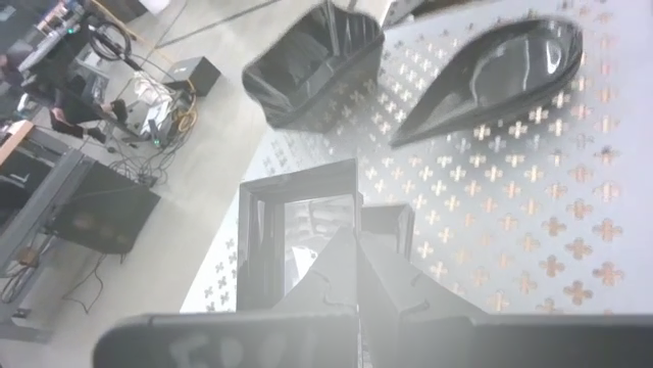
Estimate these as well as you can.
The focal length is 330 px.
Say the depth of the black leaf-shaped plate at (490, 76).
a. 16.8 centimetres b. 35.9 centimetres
a. 16.8 centimetres
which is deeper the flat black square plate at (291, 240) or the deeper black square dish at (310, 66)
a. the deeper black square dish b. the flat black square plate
a. the deeper black square dish
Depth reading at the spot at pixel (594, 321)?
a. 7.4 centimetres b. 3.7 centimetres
b. 3.7 centimetres
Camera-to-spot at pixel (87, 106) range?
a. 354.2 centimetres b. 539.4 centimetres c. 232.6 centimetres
c. 232.6 centimetres
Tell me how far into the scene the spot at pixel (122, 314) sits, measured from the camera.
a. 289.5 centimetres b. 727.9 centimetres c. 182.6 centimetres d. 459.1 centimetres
c. 182.6 centimetres
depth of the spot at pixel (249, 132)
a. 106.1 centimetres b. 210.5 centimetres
b. 210.5 centimetres
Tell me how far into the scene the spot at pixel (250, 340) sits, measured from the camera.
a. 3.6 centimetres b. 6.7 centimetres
a. 3.6 centimetres
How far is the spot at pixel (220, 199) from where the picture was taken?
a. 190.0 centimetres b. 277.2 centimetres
a. 190.0 centimetres
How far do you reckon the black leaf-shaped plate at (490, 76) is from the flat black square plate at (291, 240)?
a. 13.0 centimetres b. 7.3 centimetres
a. 13.0 centimetres
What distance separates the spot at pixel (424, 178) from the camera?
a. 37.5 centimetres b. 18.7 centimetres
b. 18.7 centimetres
